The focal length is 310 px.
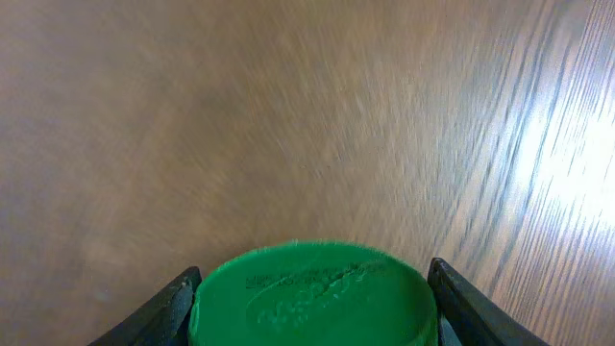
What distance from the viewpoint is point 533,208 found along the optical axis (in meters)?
0.144

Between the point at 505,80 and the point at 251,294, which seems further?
the point at 505,80

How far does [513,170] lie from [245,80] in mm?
140

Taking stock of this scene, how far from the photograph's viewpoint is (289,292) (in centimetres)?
8.2

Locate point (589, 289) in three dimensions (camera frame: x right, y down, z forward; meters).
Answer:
(0.125, 0.051, 0.137)

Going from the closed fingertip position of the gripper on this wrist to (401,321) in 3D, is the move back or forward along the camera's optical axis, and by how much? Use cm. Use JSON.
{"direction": "back", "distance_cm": 1.9}

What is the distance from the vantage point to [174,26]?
0.565 feet

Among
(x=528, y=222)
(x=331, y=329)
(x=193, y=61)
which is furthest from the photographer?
(x=193, y=61)

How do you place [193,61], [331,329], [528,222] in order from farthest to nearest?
[193,61], [528,222], [331,329]

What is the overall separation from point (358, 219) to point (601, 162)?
117 millimetres

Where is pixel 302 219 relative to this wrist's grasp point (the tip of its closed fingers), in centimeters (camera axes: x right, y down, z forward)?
(-0.2, -1.2, 5.5)

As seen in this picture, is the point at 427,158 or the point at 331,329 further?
the point at 427,158

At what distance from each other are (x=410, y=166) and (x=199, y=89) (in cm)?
11.6

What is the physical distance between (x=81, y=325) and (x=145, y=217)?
0.059 meters

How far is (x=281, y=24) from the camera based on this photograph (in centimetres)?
16.8

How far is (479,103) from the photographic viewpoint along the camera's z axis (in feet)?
0.502

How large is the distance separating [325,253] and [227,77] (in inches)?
4.60

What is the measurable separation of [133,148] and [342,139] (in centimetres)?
10.9

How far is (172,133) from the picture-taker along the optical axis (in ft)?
0.532

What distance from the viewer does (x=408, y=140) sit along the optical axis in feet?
0.501

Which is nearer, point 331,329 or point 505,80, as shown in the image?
point 331,329

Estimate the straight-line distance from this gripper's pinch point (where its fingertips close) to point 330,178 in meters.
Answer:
0.066

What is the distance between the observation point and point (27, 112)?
0.557 feet

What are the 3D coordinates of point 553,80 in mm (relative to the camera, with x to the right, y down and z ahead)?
(121, -46, 152)

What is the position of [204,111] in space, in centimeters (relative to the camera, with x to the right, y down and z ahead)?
(-5.4, -3.2, 16.3)

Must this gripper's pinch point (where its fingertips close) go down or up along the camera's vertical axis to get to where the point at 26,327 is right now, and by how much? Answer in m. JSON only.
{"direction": "down", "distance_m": 0.042}

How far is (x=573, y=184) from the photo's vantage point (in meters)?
0.144
